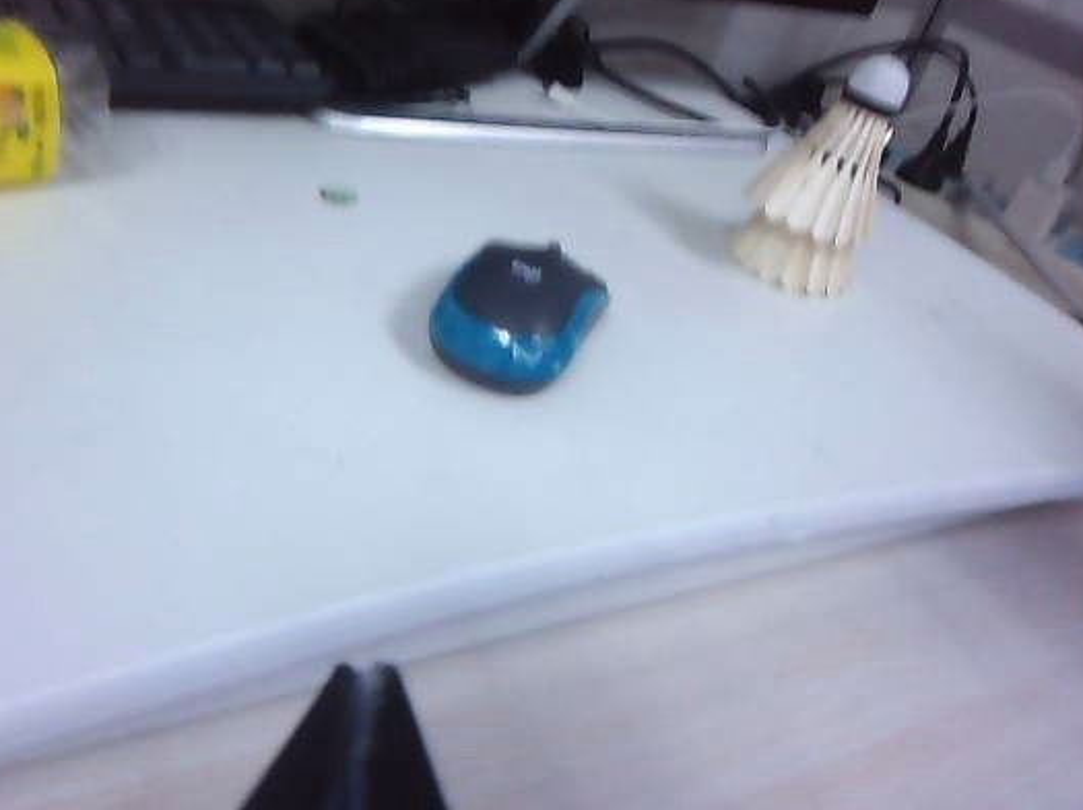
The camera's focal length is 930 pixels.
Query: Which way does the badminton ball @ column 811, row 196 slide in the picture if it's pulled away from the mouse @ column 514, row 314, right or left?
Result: right
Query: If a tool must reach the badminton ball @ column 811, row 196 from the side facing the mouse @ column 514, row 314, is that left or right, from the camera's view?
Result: left
